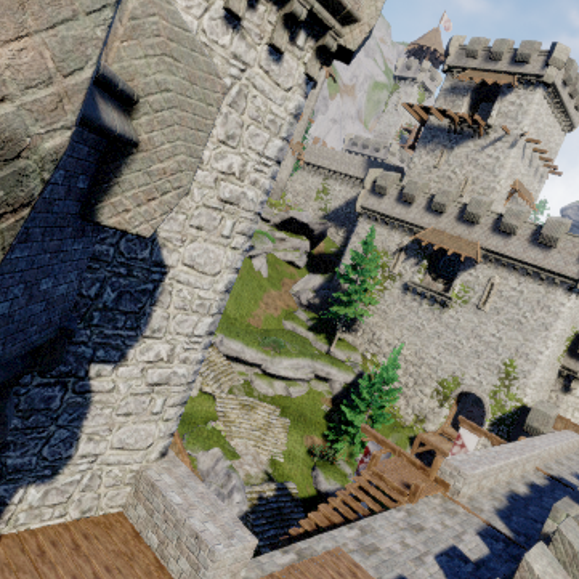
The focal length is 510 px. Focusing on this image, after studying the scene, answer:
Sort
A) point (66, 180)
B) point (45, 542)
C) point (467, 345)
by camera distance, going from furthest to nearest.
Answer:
point (467, 345) → point (45, 542) → point (66, 180)

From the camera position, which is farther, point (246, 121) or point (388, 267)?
point (388, 267)

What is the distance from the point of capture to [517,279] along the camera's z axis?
36196mm

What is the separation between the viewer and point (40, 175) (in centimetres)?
226

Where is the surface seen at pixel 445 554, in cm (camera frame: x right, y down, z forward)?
(415, 698, 1331)

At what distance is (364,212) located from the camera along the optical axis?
4569 cm

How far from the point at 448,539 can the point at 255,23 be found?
1363cm

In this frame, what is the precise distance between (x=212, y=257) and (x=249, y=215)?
1.07m

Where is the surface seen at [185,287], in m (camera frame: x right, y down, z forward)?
(-1.84, -0.03, 9.41)

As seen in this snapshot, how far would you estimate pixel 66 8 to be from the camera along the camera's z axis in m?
2.04

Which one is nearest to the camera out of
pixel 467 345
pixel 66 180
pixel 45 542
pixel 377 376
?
pixel 66 180

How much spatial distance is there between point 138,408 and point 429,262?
34.9 m

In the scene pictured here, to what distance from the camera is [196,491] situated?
1007 cm

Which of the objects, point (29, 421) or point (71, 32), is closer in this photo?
point (71, 32)

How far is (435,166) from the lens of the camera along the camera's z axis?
47937 mm

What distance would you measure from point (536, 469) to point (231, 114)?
76.5ft

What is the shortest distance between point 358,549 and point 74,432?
7138mm

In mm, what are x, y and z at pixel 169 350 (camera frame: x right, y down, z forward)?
(-2181, 1120, 9687)

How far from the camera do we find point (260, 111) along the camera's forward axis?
359 inches

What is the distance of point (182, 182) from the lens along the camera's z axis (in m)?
5.47

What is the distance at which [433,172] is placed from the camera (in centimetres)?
4814

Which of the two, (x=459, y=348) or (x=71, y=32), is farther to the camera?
(x=459, y=348)

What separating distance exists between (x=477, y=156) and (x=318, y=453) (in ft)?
99.2
